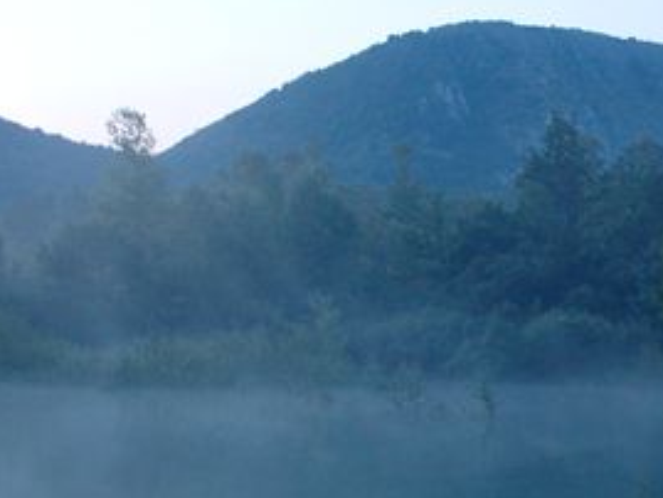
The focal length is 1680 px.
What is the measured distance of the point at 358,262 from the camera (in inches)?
2773

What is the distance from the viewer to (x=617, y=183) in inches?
2719

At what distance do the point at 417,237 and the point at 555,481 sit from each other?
3838 centimetres

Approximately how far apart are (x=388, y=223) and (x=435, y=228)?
7.90ft

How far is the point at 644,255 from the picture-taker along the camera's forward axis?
64.0 m

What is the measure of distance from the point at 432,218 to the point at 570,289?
324 inches

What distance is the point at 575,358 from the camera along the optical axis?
6003cm

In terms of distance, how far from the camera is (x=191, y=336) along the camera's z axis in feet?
212

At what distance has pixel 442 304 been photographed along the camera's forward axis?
65536mm

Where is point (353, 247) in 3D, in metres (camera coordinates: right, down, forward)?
(0.94, -0.05, 71.20)

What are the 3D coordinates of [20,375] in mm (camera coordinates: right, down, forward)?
(-10593, 4333, 57946)

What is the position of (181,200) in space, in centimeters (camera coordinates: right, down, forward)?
(-626, -201, 7048)

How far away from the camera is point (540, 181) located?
229 feet

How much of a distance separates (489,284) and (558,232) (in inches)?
164

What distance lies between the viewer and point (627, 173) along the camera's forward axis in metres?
70.5

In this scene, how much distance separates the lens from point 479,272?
214ft
